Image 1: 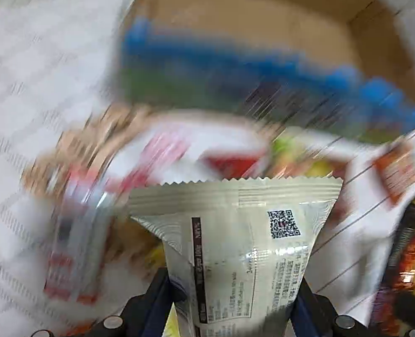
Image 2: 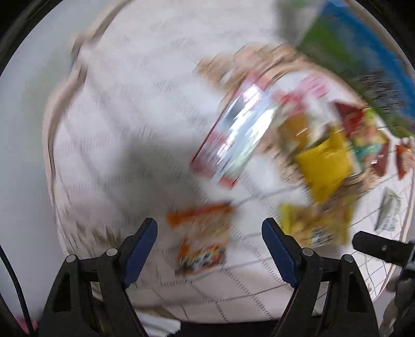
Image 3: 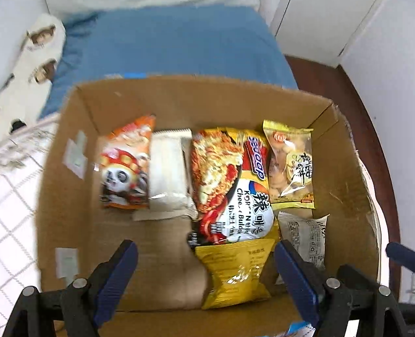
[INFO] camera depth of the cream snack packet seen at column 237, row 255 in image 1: 8 cm
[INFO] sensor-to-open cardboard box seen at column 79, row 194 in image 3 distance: 18 cm
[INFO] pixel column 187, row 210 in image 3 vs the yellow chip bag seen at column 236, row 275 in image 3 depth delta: 4 cm
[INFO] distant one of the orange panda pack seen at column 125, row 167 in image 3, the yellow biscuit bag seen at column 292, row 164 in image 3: the yellow biscuit bag
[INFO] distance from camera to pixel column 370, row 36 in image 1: 30 cm
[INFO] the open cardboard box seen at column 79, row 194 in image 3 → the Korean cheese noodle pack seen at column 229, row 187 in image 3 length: 17 cm
